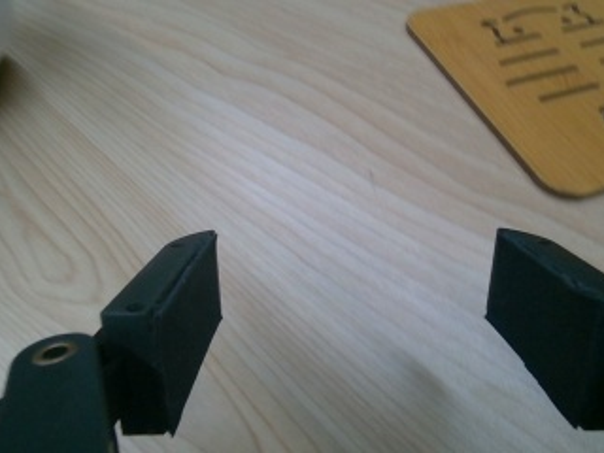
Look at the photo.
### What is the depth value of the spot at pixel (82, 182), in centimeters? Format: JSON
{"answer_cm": 16.7}

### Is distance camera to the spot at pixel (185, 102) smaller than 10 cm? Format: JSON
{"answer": false}

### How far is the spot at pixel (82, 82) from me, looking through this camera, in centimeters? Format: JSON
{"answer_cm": 20.4}

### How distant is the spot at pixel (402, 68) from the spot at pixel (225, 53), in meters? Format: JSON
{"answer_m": 0.092}

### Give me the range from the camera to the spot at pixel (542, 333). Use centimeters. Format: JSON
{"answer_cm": 7.7}

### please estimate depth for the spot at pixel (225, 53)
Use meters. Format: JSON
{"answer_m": 0.214}

